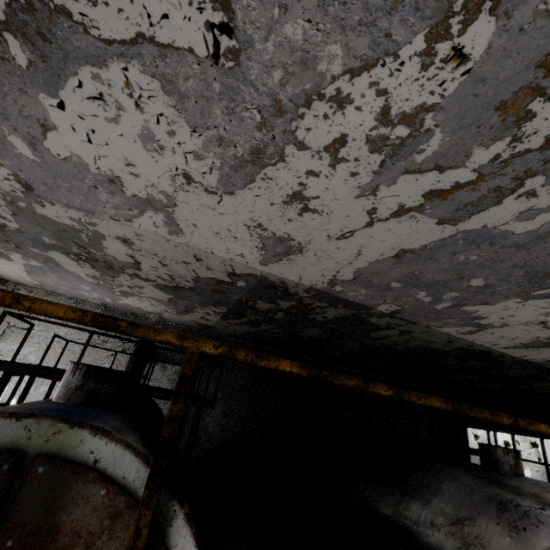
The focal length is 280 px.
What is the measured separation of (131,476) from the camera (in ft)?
7.64

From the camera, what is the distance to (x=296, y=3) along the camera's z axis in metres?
2.11

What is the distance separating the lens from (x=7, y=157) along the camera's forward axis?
439 cm

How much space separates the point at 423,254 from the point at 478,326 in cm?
413

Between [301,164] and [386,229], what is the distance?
1803mm

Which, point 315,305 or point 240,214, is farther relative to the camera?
point 315,305

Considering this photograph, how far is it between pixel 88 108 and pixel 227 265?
387 cm

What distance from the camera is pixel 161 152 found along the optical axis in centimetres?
372

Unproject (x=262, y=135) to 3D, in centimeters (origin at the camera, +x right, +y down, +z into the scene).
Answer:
(-15, -163, 320)

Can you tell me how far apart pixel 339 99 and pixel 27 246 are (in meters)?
9.23

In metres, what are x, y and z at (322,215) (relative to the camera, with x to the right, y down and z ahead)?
(0.75, -0.93, 4.30)

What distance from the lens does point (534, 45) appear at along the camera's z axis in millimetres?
2082

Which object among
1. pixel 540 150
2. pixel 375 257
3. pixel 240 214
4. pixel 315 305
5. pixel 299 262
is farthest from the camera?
pixel 315 305

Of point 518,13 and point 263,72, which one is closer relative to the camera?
point 518,13

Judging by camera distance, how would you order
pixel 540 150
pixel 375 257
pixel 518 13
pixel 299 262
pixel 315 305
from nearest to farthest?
pixel 518 13 < pixel 540 150 < pixel 375 257 < pixel 299 262 < pixel 315 305

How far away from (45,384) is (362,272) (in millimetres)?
13200

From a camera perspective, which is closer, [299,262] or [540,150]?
[540,150]

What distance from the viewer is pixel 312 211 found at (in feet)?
14.0

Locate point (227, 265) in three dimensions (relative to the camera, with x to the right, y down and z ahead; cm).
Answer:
(-114, -24, 657)

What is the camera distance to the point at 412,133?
2869 millimetres

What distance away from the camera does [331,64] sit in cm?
244

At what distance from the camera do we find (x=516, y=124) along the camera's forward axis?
103 inches

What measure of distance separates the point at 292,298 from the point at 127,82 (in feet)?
19.6
